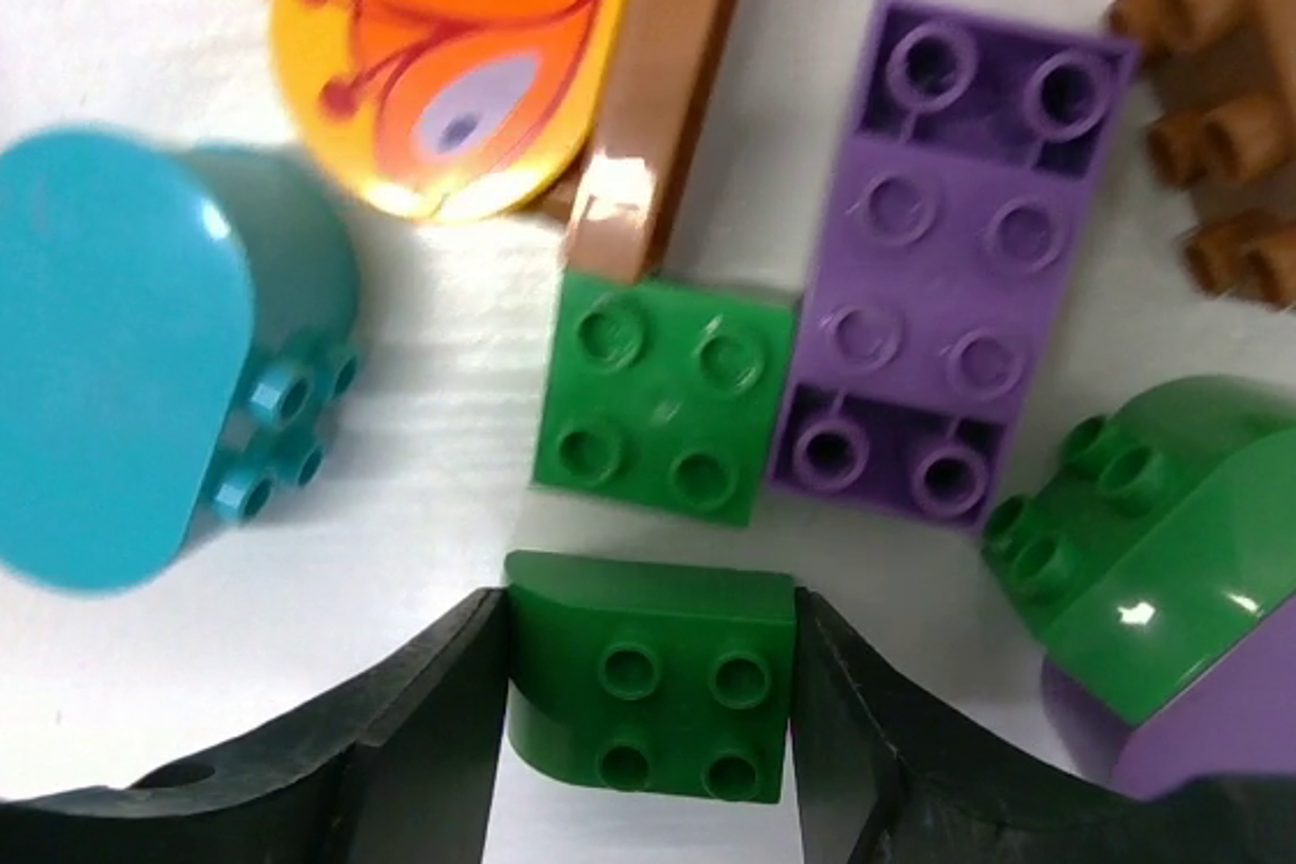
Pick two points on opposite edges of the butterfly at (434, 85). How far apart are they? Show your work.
Physical span: about 3.7 cm
Edges: (282, 85), (599, 85)
Span in the image = 599 - 282 = 317 px
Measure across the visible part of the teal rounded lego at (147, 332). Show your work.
Physical span: about 5.9 cm
Edges: (115, 587), (170, 151)
Span in the image = sqrt((170 - 115)^2 + (587 - 151)^2) = 439 px
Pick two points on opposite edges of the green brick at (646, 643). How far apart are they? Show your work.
Physical span: about 3.5 cm
Edges: (634, 789), (654, 564)
Span in the image = sqrt((654 - 634)^2 + (789 - 564)^2) = 226 px
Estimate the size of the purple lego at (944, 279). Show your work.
Physical span: about 6.1 cm
Edges: (887, 510), (1009, 21)
Span in the image = sqrt((1009 - 887)^2 + (510 - 21)^2) = 504 px
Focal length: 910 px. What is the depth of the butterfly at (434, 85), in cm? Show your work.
Depth = focal length * physical span / span in the image = 910 * 3.7 / 317 = 10.6 cm
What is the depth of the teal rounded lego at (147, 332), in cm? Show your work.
Depth = focal length * physical span / span in the image = 910 * 5.9 / 439 = 12.2 cm
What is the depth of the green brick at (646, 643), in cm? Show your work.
Depth = focal length * physical span / span in the image = 910 * 3.5 / 226 = 14.1 cm
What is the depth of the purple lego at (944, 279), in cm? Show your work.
Depth = focal length * physical span / span in the image = 910 * 6.1 / 504 = 11.0 cm
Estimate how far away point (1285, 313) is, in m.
0.130
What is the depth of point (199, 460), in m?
0.117
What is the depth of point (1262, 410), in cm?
11.4
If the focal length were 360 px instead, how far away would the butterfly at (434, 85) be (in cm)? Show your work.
Depth = focal length * physical span / span in the image = 360 * 3.7 / 317 = 4.2 cm
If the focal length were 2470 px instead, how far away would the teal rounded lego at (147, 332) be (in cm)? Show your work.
Depth = focal length * physical span / span in the image = 2470 * 5.9 / 439 = 33.2 cm
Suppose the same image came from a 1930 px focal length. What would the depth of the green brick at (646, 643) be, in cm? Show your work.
Depth = focal length * physical span / span in the image = 1930 * 3.5 / 226 = 29.9 cm
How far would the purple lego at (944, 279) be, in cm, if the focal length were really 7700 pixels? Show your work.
Depth = focal length * physical span / span in the image = 7700 * 6.1 / 504 = 93.2 cm
